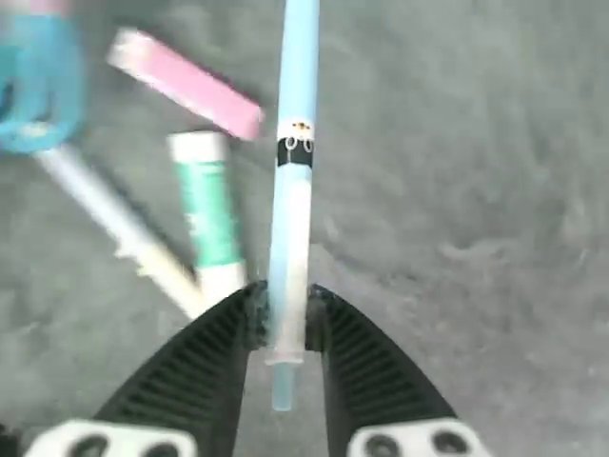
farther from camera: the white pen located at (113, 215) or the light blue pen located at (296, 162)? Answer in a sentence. The farther one is the white pen.
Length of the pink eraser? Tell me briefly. 2.8 inches or so.
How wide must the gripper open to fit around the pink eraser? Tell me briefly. About 0.7 inches, judging by the image.
